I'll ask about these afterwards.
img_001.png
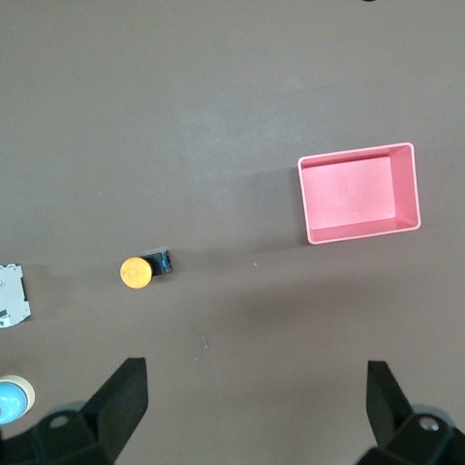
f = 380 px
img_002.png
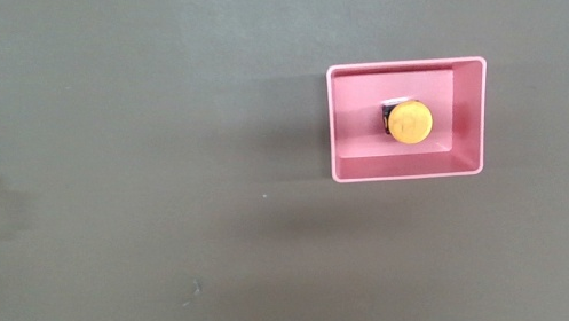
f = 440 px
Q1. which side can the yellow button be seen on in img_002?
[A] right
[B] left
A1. A

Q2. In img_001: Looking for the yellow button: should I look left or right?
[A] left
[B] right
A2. A

